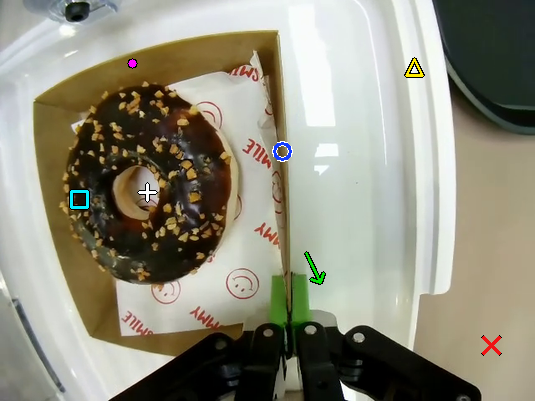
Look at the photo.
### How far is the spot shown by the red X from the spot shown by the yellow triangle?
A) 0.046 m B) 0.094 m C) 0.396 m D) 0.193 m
D)

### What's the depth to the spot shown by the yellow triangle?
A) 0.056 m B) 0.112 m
B)

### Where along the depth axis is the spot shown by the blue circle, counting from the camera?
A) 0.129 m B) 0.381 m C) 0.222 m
A)

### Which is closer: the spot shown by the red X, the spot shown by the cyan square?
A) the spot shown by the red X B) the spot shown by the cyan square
B)

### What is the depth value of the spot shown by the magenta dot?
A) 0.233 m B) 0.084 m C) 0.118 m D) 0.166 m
C)

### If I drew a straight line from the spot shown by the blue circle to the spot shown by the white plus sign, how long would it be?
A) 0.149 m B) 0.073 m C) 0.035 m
B)

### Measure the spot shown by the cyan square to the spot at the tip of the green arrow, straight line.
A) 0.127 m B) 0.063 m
A)

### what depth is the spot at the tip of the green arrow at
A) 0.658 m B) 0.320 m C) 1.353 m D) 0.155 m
D)

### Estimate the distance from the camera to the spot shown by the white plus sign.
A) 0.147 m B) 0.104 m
A)

